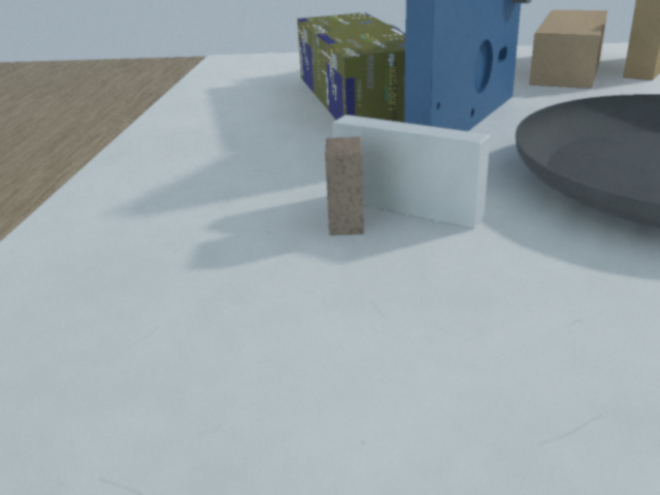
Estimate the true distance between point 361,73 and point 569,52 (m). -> 0.232 m.
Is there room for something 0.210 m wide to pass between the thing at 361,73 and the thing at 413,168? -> No.
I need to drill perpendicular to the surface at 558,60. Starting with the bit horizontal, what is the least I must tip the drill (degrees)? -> 0 degrees.
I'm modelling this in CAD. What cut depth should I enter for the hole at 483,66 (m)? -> 0.005 m.
